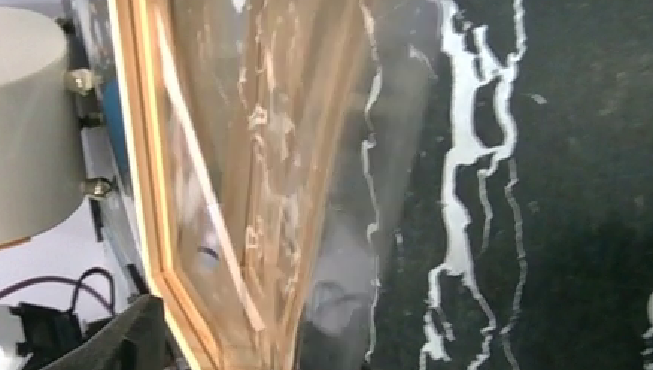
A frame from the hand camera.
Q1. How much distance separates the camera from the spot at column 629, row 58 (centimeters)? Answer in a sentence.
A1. In this image, the depth of the spot at column 629, row 58 is roughly 11 cm.

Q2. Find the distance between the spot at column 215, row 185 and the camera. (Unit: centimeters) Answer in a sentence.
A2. The range from the camera to the spot at column 215, row 185 is 31 cm.

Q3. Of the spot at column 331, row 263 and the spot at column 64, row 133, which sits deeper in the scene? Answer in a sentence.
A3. Of the spot at column 331, row 263 and the spot at column 64, row 133, the more remote from the camera is the spot at column 64, row 133.

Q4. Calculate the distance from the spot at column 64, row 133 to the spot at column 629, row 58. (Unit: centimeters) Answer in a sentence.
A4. The 3D distance between the spot at column 64, row 133 and the spot at column 629, row 58 comes to 62 cm.

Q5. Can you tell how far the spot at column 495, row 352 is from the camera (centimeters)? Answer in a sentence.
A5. Along the camera's viewing axis, the spot at column 495, row 352 is 15 cm out.

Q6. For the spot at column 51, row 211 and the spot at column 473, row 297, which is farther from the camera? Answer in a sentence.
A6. Of the pair the spot at column 51, row 211 and the spot at column 473, row 297, the one farther out is the spot at column 51, row 211.

